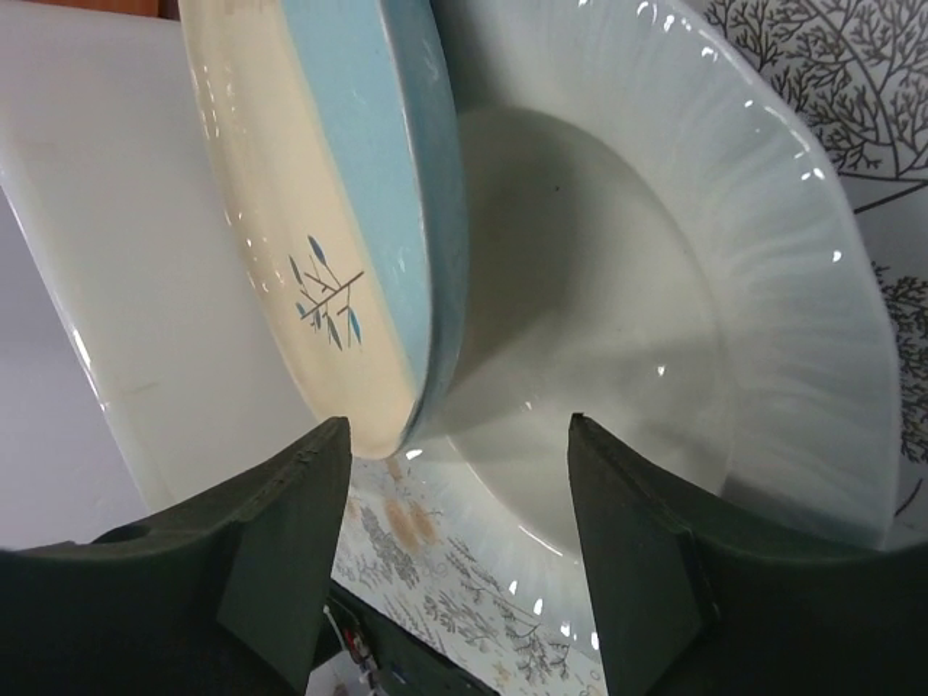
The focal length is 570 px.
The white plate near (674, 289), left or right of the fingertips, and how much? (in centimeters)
right 5.1 centimeters
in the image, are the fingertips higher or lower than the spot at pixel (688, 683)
higher
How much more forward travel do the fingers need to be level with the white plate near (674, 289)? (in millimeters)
16 millimeters
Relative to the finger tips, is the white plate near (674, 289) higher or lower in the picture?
higher
